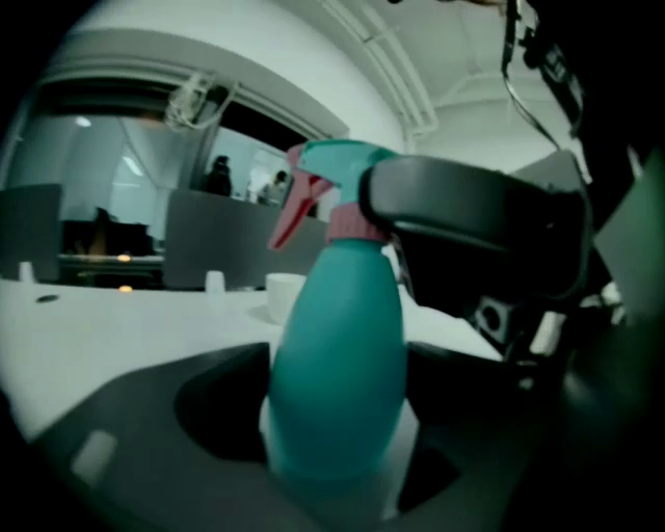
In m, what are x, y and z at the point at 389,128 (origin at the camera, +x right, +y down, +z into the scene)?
(0.578, -1.470, 1.281)

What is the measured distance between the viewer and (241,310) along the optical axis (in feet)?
0.914

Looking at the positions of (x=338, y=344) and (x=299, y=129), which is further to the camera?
(x=299, y=129)

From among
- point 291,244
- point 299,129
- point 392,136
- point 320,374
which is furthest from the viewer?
point 392,136

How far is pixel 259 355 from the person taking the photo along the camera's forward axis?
0.212ft

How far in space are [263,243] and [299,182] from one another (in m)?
0.362

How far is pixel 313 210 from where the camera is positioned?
1.051 metres

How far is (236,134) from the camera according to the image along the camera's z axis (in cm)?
75.9

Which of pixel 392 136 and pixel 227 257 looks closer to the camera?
pixel 227 257

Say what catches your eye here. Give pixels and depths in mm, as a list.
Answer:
- pink collar (357, 222): 75 mm
- spray bottle (339, 363): 59 mm

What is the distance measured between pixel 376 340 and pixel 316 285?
0.116 ft

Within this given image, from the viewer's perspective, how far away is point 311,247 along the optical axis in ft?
1.725

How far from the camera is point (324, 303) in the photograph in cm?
7.1

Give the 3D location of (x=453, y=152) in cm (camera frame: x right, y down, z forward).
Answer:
(150.2, -145.1, 141.8)

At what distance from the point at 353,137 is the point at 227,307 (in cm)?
119.4

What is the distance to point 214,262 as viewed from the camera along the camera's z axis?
1.108 feet

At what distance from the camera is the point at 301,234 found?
0.495 m

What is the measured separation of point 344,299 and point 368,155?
0.258ft
